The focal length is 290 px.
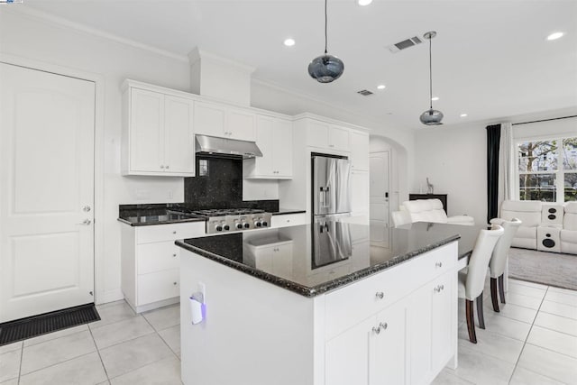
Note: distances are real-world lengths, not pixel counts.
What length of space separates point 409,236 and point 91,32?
3581mm

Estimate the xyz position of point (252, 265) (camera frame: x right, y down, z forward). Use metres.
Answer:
(-0.14, 0.29, 1.16)

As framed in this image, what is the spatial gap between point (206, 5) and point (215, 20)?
22 cm

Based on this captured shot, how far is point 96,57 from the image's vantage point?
303 centimetres

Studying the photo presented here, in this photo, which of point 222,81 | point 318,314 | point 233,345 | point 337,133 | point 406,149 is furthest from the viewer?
point 406,149

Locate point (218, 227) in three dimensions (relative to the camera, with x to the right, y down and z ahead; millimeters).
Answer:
(-764, 384, 3154)

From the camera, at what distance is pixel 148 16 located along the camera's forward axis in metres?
2.77

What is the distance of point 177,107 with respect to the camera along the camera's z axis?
321 centimetres

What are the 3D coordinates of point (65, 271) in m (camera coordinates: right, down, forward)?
(-2.19, 0.78, 2.83)

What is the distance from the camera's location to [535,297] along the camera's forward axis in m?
3.24

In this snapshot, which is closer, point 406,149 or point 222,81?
point 222,81

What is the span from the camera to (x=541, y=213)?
5777 mm

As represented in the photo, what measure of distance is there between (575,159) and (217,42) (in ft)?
23.8

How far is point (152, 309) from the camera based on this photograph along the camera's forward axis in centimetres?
287

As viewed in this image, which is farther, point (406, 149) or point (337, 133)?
point (406, 149)

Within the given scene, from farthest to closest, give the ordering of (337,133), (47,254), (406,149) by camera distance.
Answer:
1. (406,149)
2. (337,133)
3. (47,254)

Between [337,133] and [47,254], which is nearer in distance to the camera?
[47,254]

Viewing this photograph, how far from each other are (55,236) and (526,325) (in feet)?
14.6

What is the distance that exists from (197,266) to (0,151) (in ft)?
7.87

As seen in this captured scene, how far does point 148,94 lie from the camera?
302cm

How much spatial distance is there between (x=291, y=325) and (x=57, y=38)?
3.50 meters

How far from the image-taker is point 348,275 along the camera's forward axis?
104 cm

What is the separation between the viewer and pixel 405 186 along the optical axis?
25.5 ft
